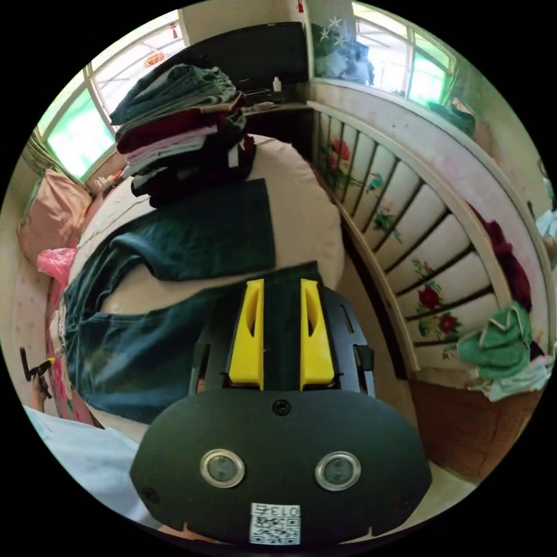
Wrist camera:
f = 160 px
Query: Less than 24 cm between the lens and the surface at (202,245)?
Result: No.
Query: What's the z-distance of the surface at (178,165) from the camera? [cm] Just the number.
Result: 30.2
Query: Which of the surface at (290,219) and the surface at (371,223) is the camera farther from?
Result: surface at (371,223)
